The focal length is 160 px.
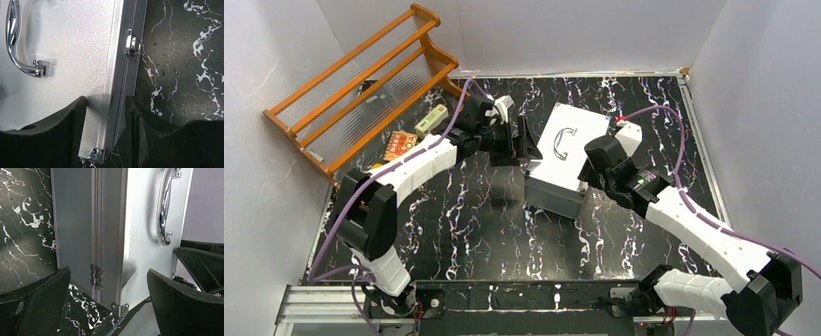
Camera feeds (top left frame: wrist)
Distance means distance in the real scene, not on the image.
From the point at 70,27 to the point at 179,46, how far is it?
0.653ft

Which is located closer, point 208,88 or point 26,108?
point 26,108

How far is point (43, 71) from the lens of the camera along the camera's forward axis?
159 millimetres

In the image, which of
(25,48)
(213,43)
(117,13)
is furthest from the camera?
(213,43)

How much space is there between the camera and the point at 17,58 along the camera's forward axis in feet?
0.531

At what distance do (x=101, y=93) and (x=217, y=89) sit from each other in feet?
0.715

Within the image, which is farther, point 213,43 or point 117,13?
point 213,43

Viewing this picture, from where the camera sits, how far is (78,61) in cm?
15.2

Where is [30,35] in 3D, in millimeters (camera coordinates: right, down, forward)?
(-86, -52, 164)

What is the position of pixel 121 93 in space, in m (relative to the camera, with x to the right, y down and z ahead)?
(0.011, 0.010, 0.169)

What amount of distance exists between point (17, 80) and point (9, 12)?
0.072m

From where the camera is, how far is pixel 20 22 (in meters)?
0.158

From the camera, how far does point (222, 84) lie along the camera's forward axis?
0.255 meters

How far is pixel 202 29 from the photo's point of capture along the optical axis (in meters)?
0.258

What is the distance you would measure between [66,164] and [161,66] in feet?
0.791

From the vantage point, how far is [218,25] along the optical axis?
9.89 inches

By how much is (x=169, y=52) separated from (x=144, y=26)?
0.221 ft

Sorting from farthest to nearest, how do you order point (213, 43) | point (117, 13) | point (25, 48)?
point (213, 43)
point (25, 48)
point (117, 13)

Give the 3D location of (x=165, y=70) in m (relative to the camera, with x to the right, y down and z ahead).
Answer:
(0.097, -0.024, 0.280)

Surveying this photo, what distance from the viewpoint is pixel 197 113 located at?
27.0cm

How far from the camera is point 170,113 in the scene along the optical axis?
0.928 ft

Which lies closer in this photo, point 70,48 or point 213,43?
point 70,48

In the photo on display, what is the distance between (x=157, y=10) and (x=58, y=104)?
0.235 meters
